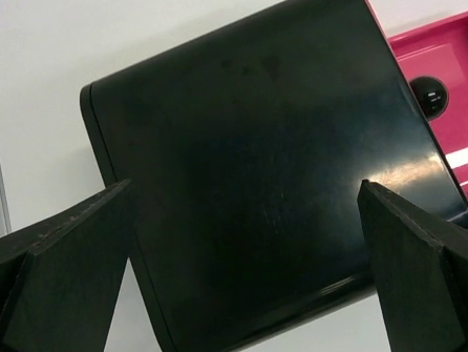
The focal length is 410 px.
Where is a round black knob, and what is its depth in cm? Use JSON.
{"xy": [430, 90], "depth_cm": 26.1}
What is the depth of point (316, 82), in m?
0.246
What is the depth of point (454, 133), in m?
0.411
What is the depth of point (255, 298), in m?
0.228
